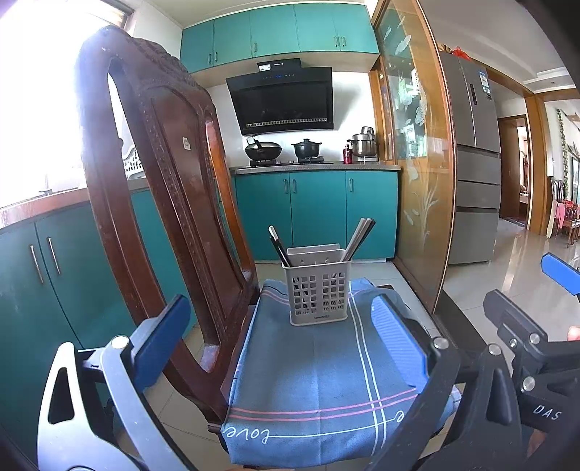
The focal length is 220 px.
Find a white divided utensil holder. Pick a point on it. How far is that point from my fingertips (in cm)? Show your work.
Where the fingertips would meet: at (280, 292), depth ≈ 13.1 cm
White divided utensil holder: at (317, 280), depth ≈ 44.0 cm
Forward = object depth − fingertip depth = 44.0 − 13.1 = 30.9 cm
Right of the fingertips ≈ 7.4 cm
Down from the fingertips ≈ 5.9 cm
Distance = √(forward² + right² + down²) = √(30.9² + 7.4² + 5.9²) = 32.3 cm
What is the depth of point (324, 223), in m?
1.667
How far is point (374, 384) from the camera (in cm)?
27.8
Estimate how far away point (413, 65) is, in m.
0.890
